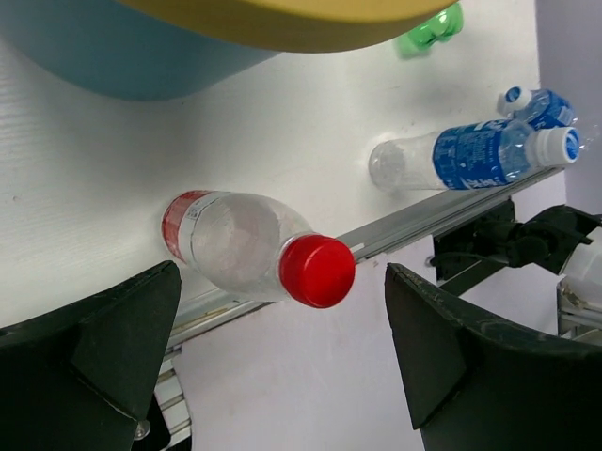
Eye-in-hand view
**Looking at the image, how far left or right of the fingertips is the green bottle?
(1) left 0.178 metres
(2) right 0.178 metres**
2

**How far to go forward till I'm level with the green bottle?
(1) 0.369 metres
(2) 0.240 metres**
1

